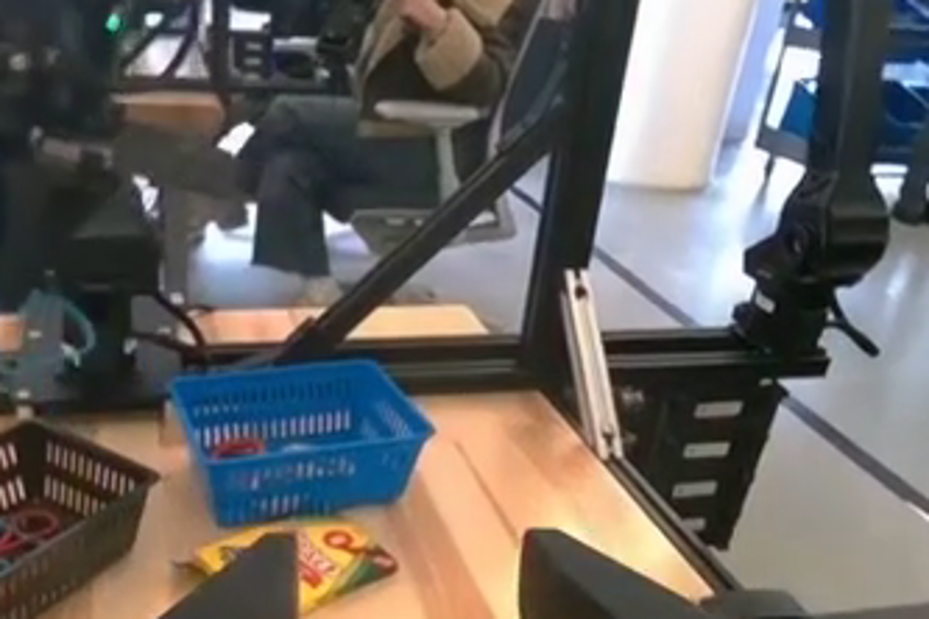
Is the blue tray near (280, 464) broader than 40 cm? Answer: no
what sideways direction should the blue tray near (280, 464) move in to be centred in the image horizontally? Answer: right
